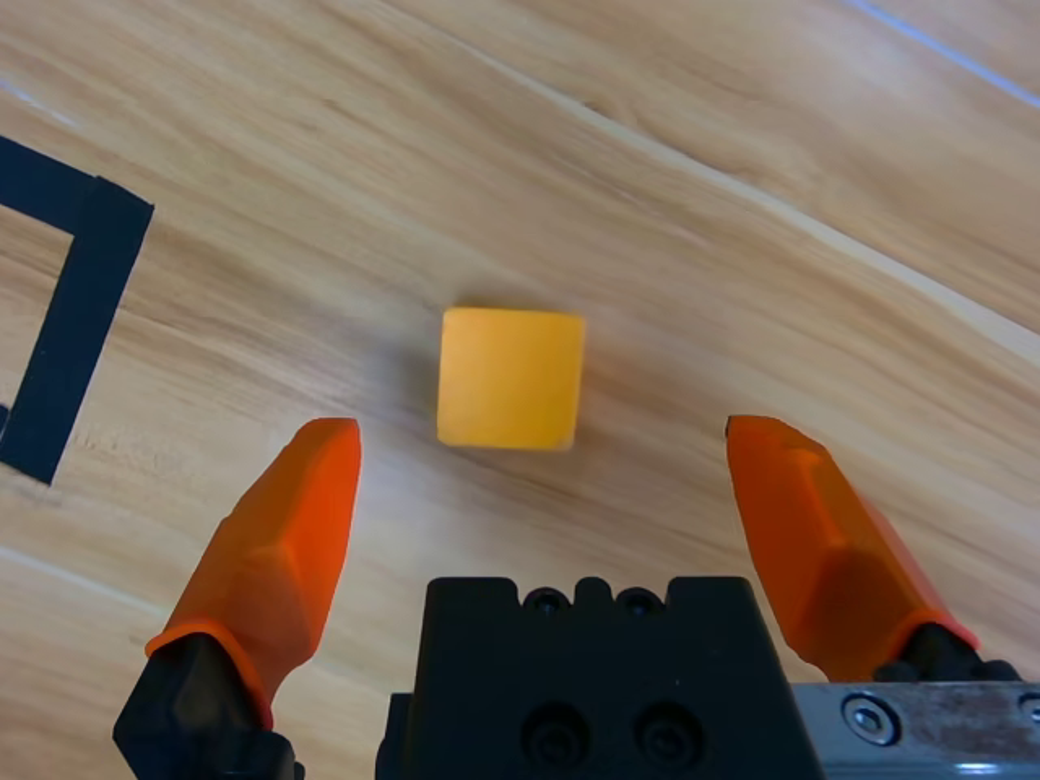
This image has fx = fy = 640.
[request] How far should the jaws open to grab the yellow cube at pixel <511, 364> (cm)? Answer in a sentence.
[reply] The real width of the yellow cube at pixel <511, 364> is roughly 4.0 cm.
